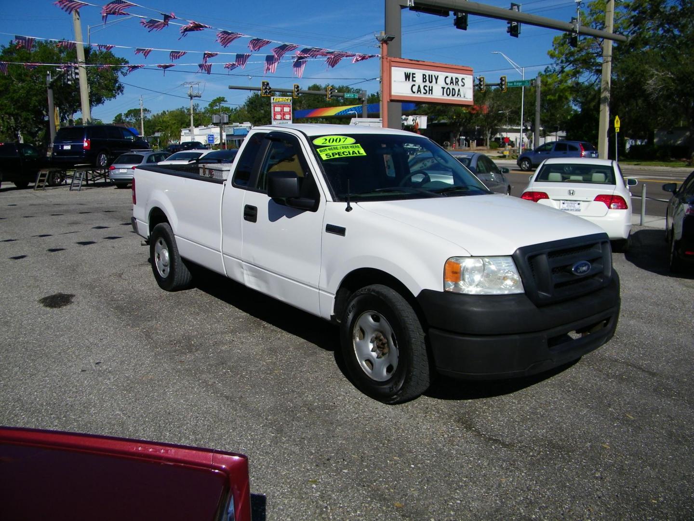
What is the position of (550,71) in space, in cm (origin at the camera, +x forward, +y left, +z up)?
(5094, -1723, 1601)

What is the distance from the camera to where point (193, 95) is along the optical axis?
196 ft

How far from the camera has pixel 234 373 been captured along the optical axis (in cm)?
472

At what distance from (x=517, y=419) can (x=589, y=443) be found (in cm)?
47

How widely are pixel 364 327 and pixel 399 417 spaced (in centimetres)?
66

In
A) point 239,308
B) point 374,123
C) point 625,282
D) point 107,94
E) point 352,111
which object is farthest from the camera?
point 352,111

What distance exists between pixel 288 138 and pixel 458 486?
3224mm

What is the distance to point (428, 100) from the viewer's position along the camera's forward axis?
16.7 metres

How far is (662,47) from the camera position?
44000mm

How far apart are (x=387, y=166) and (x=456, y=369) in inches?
79.4

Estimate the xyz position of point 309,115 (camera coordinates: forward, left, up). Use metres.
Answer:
(70.69, 4.45, 17.10)

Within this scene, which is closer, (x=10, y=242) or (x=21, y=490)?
(x=21, y=490)

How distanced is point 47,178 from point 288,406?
22.6m

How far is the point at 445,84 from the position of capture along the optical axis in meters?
17.3

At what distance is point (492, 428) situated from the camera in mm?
3871

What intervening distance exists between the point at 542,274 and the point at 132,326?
400cm

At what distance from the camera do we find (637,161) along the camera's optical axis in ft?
150

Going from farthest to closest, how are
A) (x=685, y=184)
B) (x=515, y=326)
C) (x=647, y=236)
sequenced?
1. (x=647, y=236)
2. (x=685, y=184)
3. (x=515, y=326)

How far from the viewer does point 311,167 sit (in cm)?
479

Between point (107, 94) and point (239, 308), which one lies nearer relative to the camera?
point (239, 308)

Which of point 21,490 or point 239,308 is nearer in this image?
point 21,490

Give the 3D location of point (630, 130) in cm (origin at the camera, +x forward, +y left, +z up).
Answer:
(5053, -2383, 1097)

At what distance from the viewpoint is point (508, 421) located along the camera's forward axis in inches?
156
